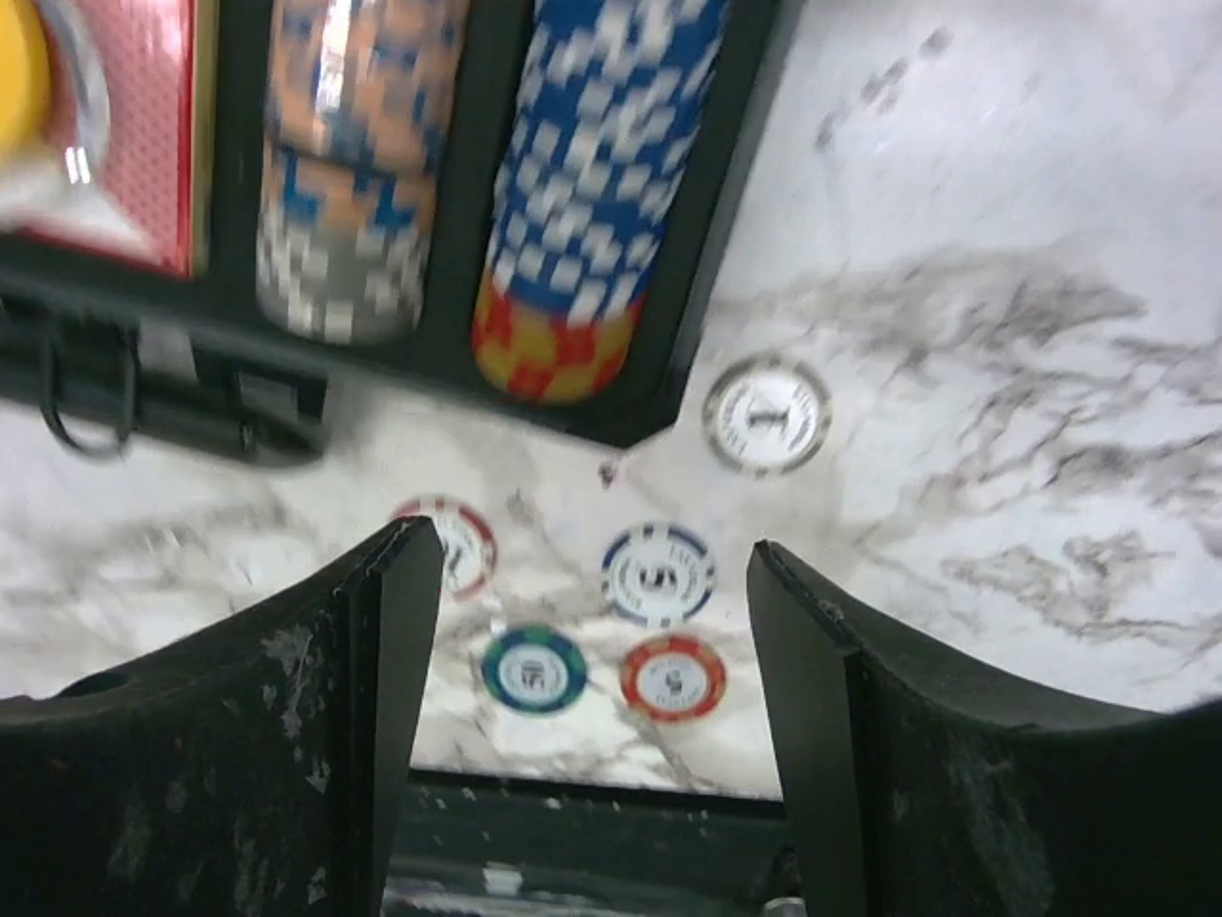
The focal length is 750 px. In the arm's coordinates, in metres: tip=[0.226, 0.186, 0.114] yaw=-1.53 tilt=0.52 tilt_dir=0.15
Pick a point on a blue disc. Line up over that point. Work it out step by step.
Blue disc: pixel (531, 667)
Where the gripper would land: (620, 414)
Gap right in the image ≈ -0.035 m
Gap up in the image ≈ -0.101 m
Image right, in the arm's axes = (cos(yaw), sin(yaw)) = (cos(-1.53), sin(-1.53)) = (0.041, -0.999)
Image up, in the arm's axes = (-sin(yaw), cos(yaw)) = (0.999, 0.041)
Move = gap right × image right + gap up × image up = -0.035 × (0.041, -0.999) + (-0.101) × (0.999, 0.041) = (-0.102, 0.031) m
New position = tip + move = (0.226, 0.186) + (-0.102, 0.031) = (0.124, 0.217) m
Length of the move = √((-0.102)² + 0.031²) = 0.107 m
Lined up already (within 0.02 m)? 0.107 ≥ 0.02, so no
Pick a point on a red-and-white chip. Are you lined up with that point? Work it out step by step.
Red-and-white chip: pixel (673, 679)
Where the gripper would land: (620, 414)
Gap right in the image ≈ 0.018 m
Gap up in the image ≈ -0.106 m
Image right, in the arm's axes = (cos(yaw), sin(yaw)) = (cos(-1.53), sin(-1.53)) = (0.041, -0.999)
Image up, in the arm's axes = (-sin(yaw), cos(yaw)) = (0.999, 0.041)
Move = gap right × image right + gap up × image up = 0.018 × (0.041, -0.999) + (-0.106) × (0.999, 0.041) = (-0.105, -0.022) m
New position = tip + move = (0.226, 0.186) + (-0.105, -0.022) = (0.121, 0.164) m
Length of the move = √((-0.105)² + (-0.022)²) = 0.107 m
Lined up (within 0.02 m)? 0.107 ≥ 0.02, so no
